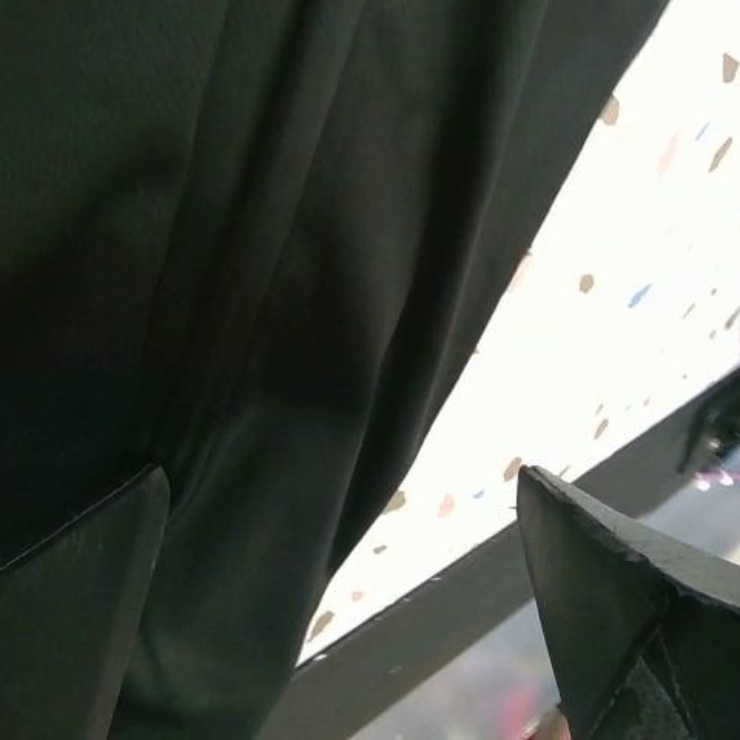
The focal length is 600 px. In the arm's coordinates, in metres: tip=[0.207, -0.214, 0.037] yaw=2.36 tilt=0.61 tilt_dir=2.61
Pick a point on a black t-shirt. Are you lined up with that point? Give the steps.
Black t-shirt: at (178, 232)
Where the gripper would land if lowered straight down: (308, 437)
Offset right in the image ≈ -0.020 m
Offset up in the image ≈ 0.060 m
Image right, in the arm's axes = (cos(yaw), sin(yaw)) = (cos(2.36), sin(2.36)) = (-0.710, 0.704)
Image up, in the arm's axes = (-sin(yaw), cos(yaw)) = (-0.704, -0.710)
Move = offset right · image right + offset up · image up = -0.020 · (-0.710, 0.704) + 0.060 · (-0.704, -0.710) = (-0.028, -0.057) m
Goal = tip + move = (0.207, -0.214) + (-0.028, -0.057) = (0.179, -0.271) m
Length of the move = √((-0.028)² + (-0.057)²) = 0.064 m
Lined up (within 0.02 m)? 0.064 ≥ 0.02, so no
